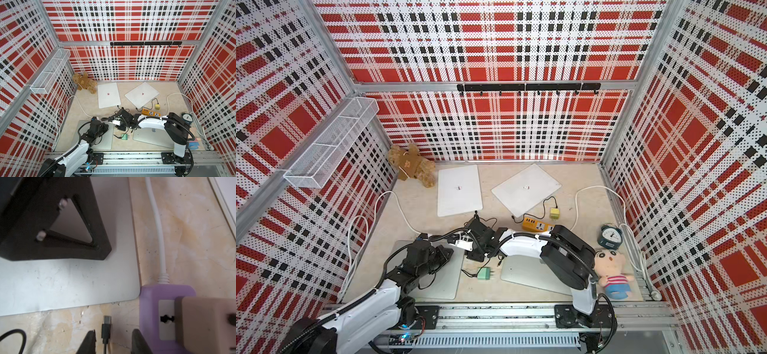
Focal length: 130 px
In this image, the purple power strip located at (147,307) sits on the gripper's right.
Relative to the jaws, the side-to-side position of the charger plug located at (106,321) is 0.7 centimeters left.
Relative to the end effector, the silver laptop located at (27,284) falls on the left.
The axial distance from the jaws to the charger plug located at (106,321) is 3.8 centimeters.
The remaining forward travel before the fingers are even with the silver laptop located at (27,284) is 4.3 centimeters.
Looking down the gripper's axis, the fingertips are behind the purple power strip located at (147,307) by 3.6 centimeters.
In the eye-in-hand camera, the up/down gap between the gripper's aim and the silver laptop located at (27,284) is 1.9 centimeters up.
